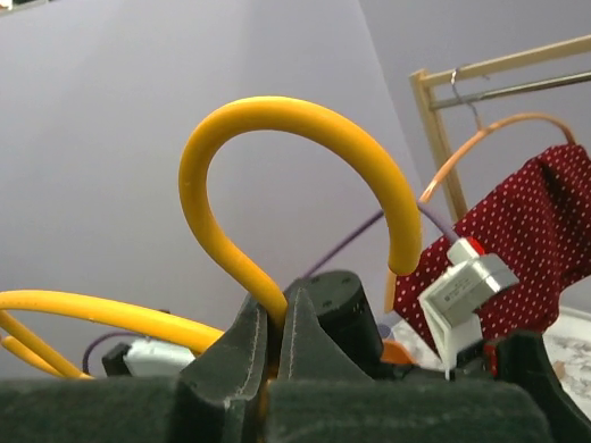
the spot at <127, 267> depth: 84.6 centimetres
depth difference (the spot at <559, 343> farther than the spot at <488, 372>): 59.0 centimetres
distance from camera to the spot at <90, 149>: 80.5 centimetres
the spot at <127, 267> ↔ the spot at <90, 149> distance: 22.6 centimetres
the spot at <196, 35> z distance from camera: 87.3 centimetres
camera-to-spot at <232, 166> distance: 92.5 centimetres
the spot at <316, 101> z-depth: 99.6 centimetres
